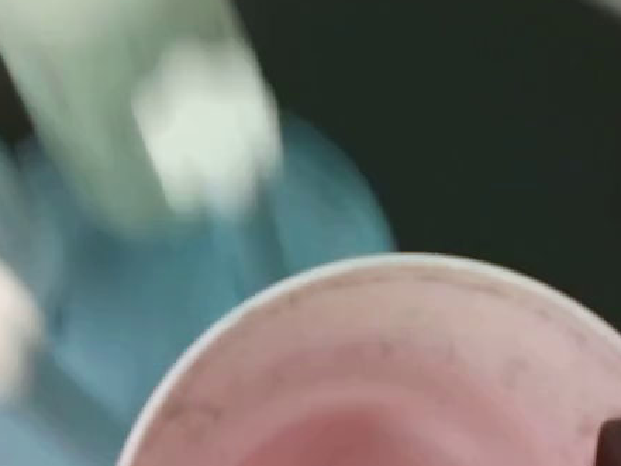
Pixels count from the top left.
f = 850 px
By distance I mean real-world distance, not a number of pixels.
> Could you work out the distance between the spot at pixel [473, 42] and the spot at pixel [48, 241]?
22.5 cm
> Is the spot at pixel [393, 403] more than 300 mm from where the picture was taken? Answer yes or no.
no
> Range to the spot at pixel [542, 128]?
40.0 cm
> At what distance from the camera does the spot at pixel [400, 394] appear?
17.3 cm
